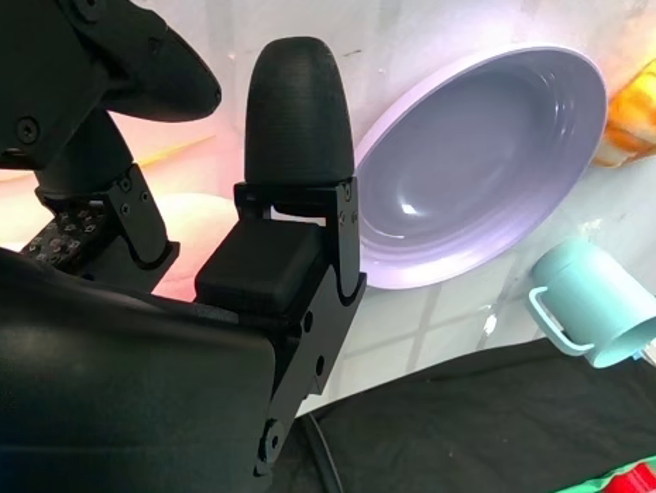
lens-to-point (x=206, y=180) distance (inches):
11.7
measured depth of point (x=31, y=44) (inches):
3.0
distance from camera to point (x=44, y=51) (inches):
3.1
